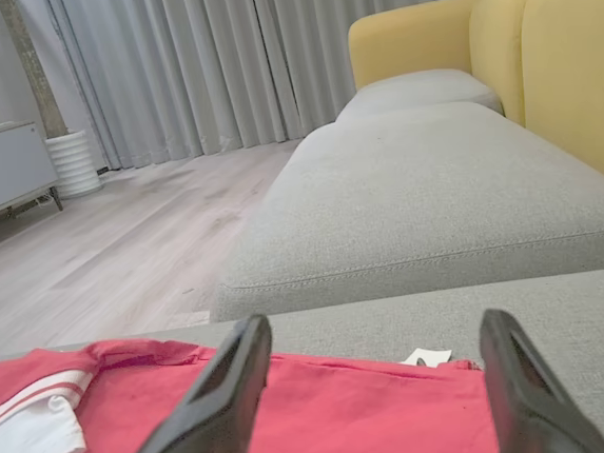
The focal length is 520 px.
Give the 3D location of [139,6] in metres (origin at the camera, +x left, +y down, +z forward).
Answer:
(1.047, -1.428, 3.723)

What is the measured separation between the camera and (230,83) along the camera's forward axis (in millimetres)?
3765

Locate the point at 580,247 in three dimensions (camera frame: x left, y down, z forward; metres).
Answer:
(-0.306, 0.021, 0.541)

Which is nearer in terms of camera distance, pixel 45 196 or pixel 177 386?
pixel 177 386

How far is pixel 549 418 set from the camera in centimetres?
7.0

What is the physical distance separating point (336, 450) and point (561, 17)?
3.471ft

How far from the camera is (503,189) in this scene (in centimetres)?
65.4

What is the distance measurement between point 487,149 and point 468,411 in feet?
2.347

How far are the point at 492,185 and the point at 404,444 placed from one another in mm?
518

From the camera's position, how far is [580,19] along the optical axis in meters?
0.895

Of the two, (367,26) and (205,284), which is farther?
(367,26)

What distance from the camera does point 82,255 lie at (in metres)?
2.131

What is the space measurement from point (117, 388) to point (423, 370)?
0.577 ft

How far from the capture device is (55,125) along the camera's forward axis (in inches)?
132.05

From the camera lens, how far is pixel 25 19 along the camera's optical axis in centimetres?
359.5

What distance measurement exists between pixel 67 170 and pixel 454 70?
2279 millimetres

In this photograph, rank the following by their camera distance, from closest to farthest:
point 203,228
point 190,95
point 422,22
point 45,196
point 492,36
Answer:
point 492,36
point 203,228
point 422,22
point 45,196
point 190,95

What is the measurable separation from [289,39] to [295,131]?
0.587 metres

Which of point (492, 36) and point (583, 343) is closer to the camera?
point (583, 343)

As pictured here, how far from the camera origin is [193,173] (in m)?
3.318

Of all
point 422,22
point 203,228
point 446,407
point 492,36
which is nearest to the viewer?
point 446,407

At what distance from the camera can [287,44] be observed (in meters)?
3.613

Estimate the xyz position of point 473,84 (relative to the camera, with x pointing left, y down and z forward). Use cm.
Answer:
(-63.5, -52.4, 192.2)
